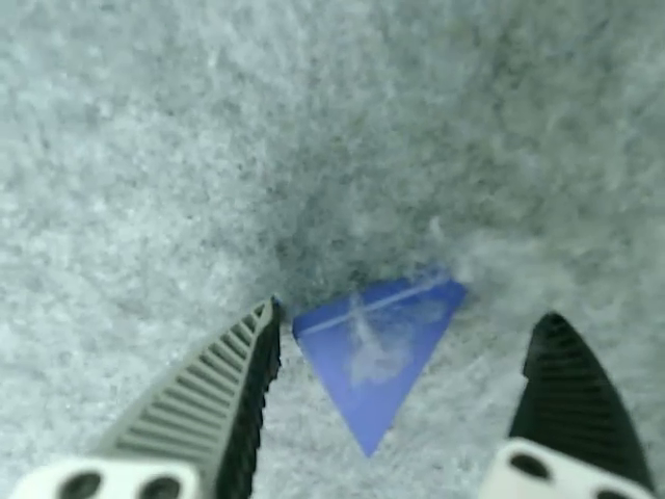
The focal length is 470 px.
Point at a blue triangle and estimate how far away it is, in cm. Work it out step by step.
Pixel: (368, 343)
Opposite edges: (313, 311), (419, 373)
Size in pixels = sqrt((419 - 313)^2 + (373 - 311)^2) = 123 px
Physical size ≈ 3.3 cm
Depth = focal length * physical size / size in pixels = 470 * 3.3 / 123 = 12.6 cm
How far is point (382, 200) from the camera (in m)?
0.11
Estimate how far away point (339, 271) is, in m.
0.12
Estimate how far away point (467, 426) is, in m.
0.14
